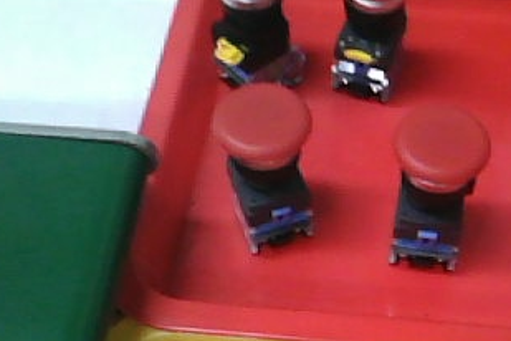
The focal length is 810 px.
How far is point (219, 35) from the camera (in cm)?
38.7
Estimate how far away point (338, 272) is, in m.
0.363
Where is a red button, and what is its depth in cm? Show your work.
Position in the image: (263, 121)
Endpoints: (231, 155), (294, 91)
Apparent span = sqrt((294 - 231)^2 + (155 - 91)^2) = 90 px
Actual span ≈ 3.6 cm
Distance from the camera = focal length * actual span / apparent span = 810 * 3.6 / 90 = 32.4 cm
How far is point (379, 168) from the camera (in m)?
0.396
